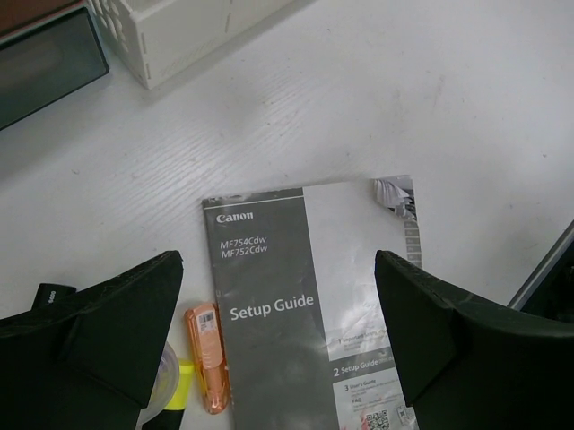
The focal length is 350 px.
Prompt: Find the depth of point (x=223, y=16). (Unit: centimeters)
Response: About 27.8 centimeters from the camera.

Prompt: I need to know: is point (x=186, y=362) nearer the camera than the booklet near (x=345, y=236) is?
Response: yep

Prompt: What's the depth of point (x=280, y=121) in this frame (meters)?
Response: Close to 0.326 meters.

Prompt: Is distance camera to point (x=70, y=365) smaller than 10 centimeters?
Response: yep

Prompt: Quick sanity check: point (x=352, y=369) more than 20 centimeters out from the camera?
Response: yep

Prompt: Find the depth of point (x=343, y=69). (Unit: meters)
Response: Depth: 0.352 meters.

